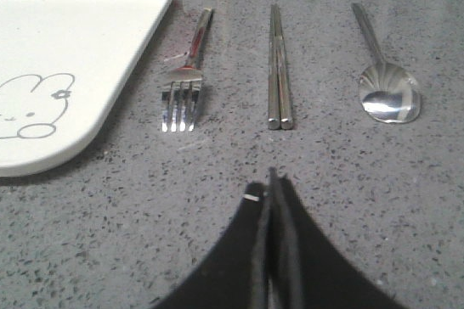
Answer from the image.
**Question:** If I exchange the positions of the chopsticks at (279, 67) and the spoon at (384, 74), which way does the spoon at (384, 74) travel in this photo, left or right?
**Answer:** left

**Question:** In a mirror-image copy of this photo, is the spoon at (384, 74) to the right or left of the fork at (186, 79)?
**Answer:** left

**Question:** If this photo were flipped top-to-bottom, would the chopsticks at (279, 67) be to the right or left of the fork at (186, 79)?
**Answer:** right

